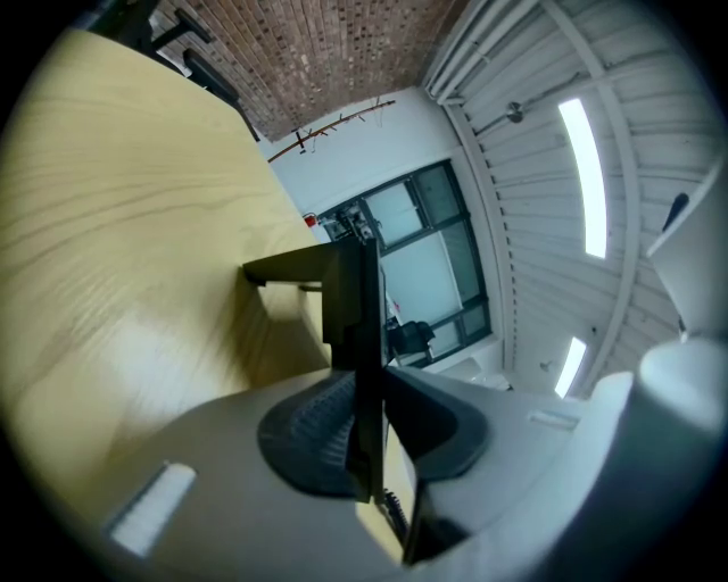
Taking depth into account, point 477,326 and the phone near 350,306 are 13 ft apart.
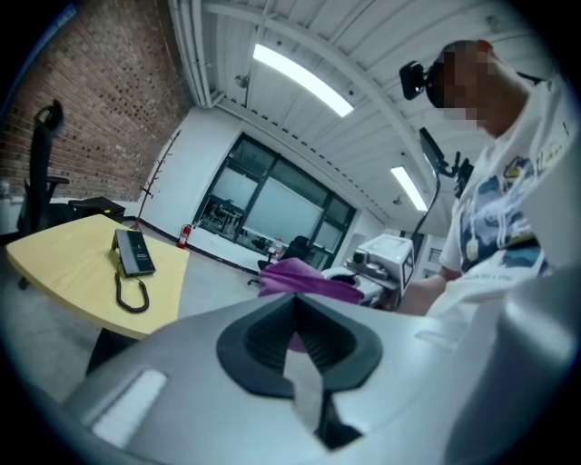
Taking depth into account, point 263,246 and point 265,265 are 3 ft apart.
